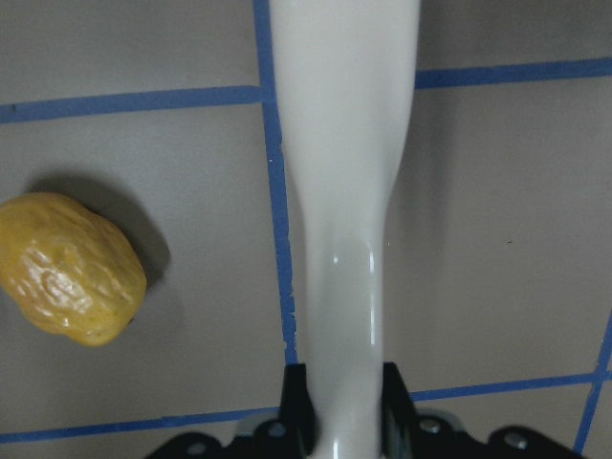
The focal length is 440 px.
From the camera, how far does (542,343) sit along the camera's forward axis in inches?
13.18

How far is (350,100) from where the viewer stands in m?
0.12

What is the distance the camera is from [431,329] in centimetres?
32.1

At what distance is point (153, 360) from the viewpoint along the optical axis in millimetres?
313

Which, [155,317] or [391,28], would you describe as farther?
[155,317]

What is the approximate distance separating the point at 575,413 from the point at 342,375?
33.9 centimetres

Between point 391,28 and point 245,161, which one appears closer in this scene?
point 391,28

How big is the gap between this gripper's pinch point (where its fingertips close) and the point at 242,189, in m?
0.14

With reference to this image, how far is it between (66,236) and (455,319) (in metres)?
0.26

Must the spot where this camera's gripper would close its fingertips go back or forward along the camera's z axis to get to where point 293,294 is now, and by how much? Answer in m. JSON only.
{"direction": "forward", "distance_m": 0.140}

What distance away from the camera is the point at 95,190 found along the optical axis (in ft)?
0.85

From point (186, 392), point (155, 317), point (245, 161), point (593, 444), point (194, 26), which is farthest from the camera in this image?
point (593, 444)

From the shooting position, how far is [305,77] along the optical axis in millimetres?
120

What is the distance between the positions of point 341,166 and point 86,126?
18.4 centimetres

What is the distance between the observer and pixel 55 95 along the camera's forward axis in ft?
0.78

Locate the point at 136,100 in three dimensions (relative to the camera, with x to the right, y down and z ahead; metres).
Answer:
(-0.096, -0.069, 0.241)

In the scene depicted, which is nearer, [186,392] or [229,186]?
[229,186]

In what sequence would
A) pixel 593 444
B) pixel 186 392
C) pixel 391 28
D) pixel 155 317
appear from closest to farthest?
pixel 391 28
pixel 155 317
pixel 186 392
pixel 593 444

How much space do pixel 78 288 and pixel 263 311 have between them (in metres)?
0.12

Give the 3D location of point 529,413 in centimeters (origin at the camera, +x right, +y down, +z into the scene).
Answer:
(18.0, 15.5, 36.4)

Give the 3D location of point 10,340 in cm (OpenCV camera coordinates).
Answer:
(-20.4, 7.7, 29.7)

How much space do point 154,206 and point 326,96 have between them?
7.05 inches

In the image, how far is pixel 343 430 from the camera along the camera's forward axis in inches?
5.15

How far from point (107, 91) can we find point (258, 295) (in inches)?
6.00

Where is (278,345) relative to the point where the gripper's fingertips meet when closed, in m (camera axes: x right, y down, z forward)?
(-0.034, 0.025, 0.156)

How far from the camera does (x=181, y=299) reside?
11.59 inches

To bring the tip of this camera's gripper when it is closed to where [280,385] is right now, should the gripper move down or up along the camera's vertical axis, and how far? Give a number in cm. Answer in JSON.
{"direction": "down", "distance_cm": 5.9}
